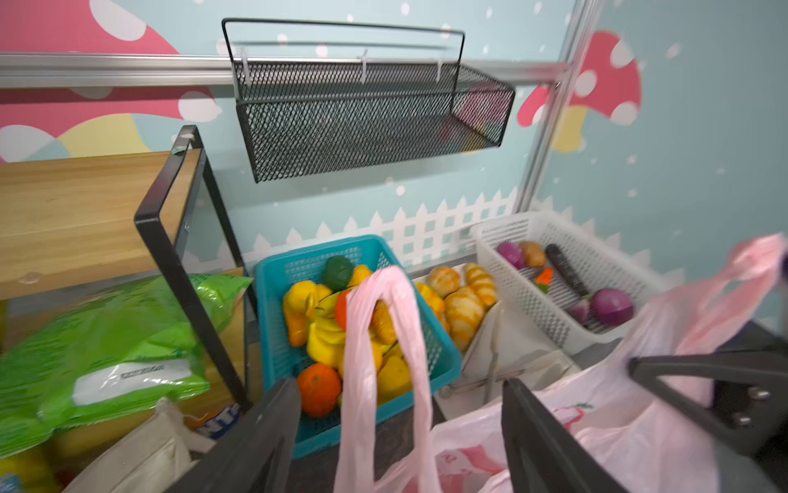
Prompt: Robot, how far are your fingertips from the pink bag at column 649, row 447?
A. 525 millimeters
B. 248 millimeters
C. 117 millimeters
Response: B

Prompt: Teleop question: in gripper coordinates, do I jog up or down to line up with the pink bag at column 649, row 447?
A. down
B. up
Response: A

